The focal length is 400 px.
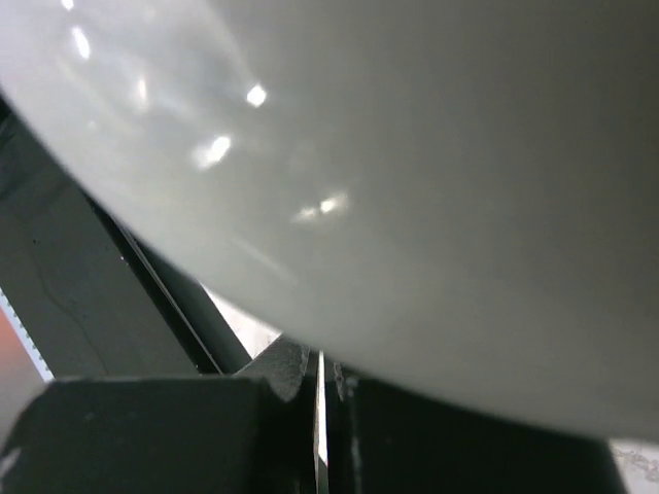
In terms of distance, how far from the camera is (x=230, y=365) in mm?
288

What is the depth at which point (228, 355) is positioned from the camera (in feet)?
0.943

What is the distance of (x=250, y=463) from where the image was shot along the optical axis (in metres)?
0.033

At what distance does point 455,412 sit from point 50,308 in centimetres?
37.3

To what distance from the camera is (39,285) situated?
12.79 inches

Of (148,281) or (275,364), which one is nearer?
(275,364)

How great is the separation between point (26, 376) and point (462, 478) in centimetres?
41.0

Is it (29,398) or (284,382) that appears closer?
(284,382)

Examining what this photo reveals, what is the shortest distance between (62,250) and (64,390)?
34.0cm

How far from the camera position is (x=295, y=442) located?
0.179 ft

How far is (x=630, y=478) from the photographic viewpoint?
0.217 m

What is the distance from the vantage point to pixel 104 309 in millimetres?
308

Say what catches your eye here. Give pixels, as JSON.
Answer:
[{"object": "white shell", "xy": [412, 154]}]

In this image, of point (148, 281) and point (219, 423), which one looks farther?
point (148, 281)

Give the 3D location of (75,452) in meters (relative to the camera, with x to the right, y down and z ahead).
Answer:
(-0.020, 0.016, 0.031)

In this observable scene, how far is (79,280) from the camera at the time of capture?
31.4cm

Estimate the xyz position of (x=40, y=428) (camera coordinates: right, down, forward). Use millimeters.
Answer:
(-23, 15, 32)
